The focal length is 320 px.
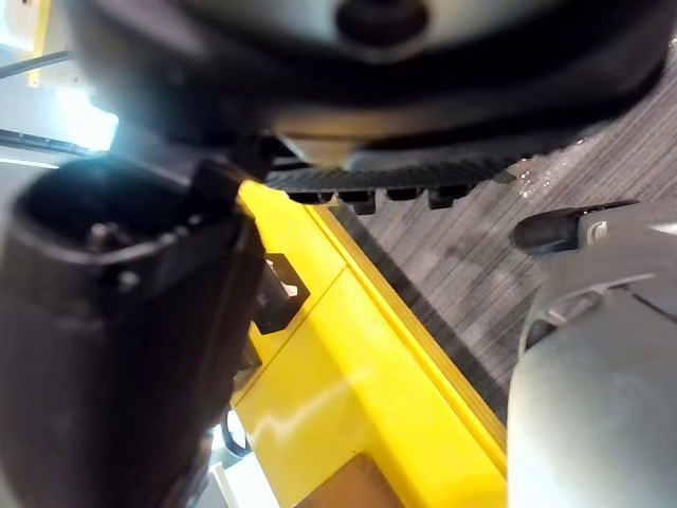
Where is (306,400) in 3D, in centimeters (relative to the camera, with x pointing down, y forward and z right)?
(25.7, 60.0, -7.5)

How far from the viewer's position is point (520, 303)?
583 millimetres

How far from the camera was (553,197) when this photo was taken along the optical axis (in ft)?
1.790

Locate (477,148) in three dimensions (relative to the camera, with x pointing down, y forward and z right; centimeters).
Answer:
(-2.1, 5.8, 2.4)

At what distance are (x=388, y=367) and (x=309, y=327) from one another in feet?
0.547

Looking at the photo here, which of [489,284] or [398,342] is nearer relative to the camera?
[398,342]

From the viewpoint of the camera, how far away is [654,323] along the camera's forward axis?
0.353 ft

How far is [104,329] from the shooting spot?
37 mm

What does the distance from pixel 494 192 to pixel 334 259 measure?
0.325 meters

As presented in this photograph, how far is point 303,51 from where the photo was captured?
0.132ft

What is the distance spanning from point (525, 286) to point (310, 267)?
0.384 meters

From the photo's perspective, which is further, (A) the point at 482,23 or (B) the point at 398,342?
(B) the point at 398,342

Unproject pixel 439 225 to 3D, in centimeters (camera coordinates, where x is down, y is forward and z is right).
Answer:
(-7.4, 66.3, 19.2)

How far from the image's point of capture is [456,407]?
1.435 feet

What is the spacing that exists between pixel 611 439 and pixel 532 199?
56.3 centimetres

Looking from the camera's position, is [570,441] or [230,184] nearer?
[230,184]

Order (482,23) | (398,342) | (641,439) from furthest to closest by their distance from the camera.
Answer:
(398,342)
(641,439)
(482,23)

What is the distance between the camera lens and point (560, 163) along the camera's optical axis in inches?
21.16

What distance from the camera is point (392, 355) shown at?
0.486 meters

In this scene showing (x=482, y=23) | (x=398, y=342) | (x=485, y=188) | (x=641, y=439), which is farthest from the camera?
(x=485, y=188)

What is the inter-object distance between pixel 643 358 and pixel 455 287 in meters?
0.570

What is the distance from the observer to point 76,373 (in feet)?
0.124

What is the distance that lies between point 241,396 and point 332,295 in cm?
37.4
